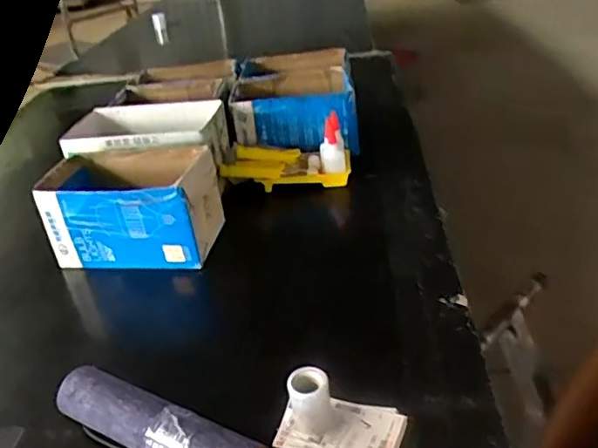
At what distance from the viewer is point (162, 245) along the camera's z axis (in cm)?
105.1

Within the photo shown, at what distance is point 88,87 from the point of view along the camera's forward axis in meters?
2.244

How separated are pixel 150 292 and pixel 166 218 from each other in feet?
0.495

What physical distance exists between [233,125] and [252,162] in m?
0.128

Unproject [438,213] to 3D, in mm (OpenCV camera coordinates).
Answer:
(266, -19, 1143)

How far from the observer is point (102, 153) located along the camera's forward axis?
1207 mm

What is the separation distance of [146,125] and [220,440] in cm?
90.3

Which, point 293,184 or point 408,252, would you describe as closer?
point 408,252

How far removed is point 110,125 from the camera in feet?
4.538

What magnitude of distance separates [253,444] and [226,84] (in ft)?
3.556

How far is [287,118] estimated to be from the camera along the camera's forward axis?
1.384m

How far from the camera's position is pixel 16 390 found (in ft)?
2.802

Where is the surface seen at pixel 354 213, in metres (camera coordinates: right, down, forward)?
(0.119, -0.022, 1.295)

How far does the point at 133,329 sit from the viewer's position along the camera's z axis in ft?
3.460

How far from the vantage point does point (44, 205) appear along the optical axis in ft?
3.428

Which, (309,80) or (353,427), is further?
(309,80)

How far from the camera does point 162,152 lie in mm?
1162

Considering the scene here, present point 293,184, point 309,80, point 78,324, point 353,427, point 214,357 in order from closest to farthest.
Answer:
point 353,427
point 214,357
point 78,324
point 293,184
point 309,80

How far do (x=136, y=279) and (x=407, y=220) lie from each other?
0.519 metres

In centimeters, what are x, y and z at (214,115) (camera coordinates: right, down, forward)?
(-18.0, -23.2, 128.5)

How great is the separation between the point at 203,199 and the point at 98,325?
0.296 meters

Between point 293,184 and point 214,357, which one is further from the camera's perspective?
point 293,184

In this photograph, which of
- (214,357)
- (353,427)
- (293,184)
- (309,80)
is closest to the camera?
(353,427)
